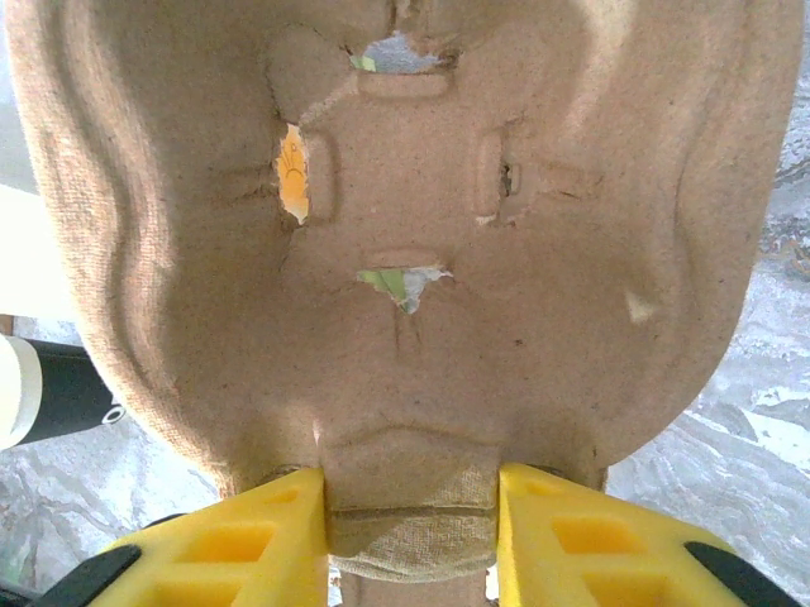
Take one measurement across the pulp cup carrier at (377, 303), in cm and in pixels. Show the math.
Actual span ≈ 10.2 cm
Edge pixels: (76, 303), (742, 303)
Apparent span = 742 − 76 = 666 px
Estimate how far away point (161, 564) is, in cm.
6.0
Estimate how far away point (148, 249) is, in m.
0.073
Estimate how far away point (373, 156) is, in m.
0.102
